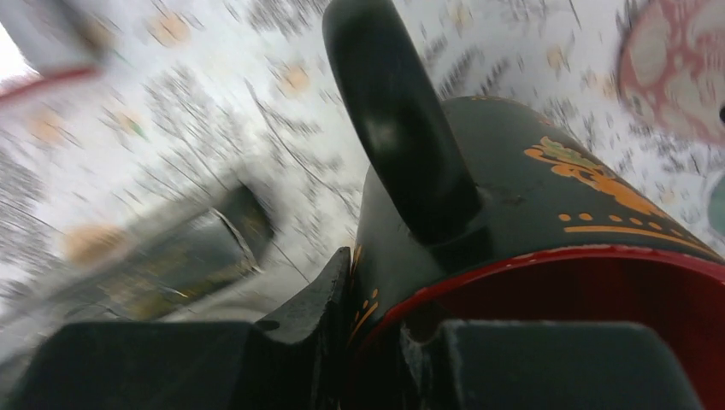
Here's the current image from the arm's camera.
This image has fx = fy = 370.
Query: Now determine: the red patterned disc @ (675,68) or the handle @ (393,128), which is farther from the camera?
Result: It would be the red patterned disc.
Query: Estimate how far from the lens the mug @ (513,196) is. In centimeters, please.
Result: Roughly 8.8 centimeters.
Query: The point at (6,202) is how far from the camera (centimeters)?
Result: Its depth is about 20.6 centimeters.
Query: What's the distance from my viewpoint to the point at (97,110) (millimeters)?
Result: About 189 millimeters from the camera.
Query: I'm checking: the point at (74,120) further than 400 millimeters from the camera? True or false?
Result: false
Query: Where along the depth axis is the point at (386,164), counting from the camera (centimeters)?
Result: Maybe 7.7 centimeters.
